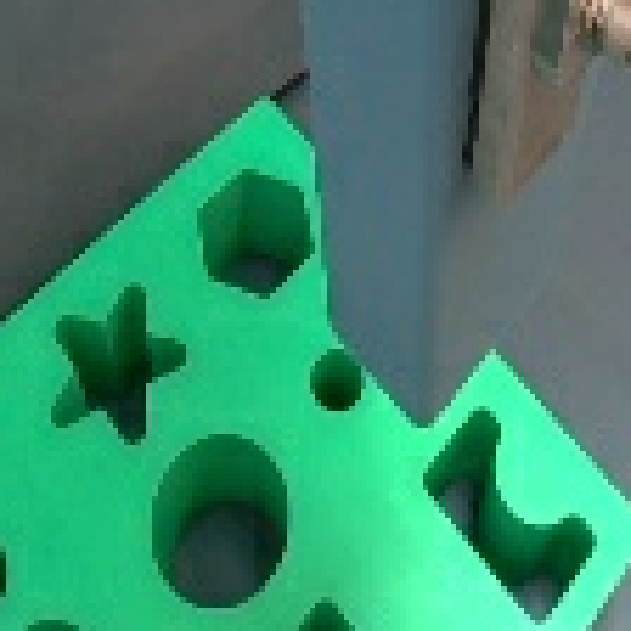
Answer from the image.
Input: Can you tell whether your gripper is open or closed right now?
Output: I can't tell for certain, because both jaws of my gripper aren't clearly visible in this view.
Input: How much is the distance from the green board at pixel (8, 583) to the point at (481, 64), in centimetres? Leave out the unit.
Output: 26.8
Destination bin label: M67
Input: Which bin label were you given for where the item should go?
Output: The destination bin label is M67.
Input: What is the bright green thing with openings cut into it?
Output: It looks like a shape-sorting board with holes of different shapes.
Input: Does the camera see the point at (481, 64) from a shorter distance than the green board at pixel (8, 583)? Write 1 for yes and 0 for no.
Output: 1
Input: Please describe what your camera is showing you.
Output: I see a bright green board with cut-out holes in various shapes, lying on a grey surface, with a blue-grey upright piece and a blurry tan and metallic part near the top.
